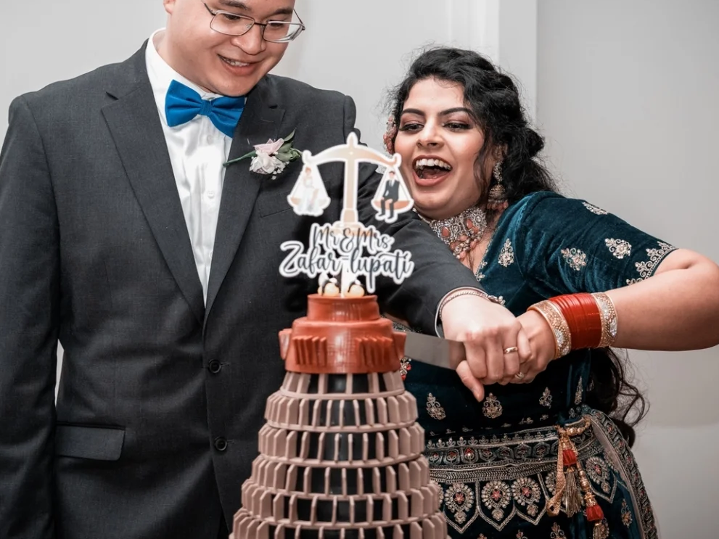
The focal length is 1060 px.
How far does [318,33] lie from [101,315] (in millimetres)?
1592

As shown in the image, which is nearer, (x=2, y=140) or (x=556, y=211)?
(x=556, y=211)

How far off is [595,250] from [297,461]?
93 cm

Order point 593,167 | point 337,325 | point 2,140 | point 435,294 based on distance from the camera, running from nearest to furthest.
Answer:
point 337,325
point 435,294
point 2,140
point 593,167

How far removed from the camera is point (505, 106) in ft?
7.69

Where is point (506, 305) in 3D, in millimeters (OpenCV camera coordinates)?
(295, 71, 2131)

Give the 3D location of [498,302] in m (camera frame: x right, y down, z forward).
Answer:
(0.28, 0.07, 2.14)

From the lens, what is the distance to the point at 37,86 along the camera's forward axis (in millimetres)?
2928

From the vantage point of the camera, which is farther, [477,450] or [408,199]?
[477,450]

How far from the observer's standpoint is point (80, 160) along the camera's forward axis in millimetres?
1924

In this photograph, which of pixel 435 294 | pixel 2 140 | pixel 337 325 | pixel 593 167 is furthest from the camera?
pixel 593 167

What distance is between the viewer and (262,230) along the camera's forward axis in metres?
1.92

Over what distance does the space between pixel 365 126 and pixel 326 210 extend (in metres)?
1.20

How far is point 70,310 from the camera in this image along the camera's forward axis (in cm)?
196

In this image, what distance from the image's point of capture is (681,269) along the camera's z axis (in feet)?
6.38

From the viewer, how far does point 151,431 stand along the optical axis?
189cm

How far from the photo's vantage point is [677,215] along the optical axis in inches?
143

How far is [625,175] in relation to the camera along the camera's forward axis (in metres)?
3.59

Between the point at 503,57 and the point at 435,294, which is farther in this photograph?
the point at 503,57

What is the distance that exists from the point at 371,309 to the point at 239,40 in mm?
707

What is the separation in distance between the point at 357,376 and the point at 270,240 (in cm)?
62

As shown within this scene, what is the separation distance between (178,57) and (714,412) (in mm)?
2510

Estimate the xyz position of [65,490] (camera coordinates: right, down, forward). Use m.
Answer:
(-0.53, 0.40, 1.94)
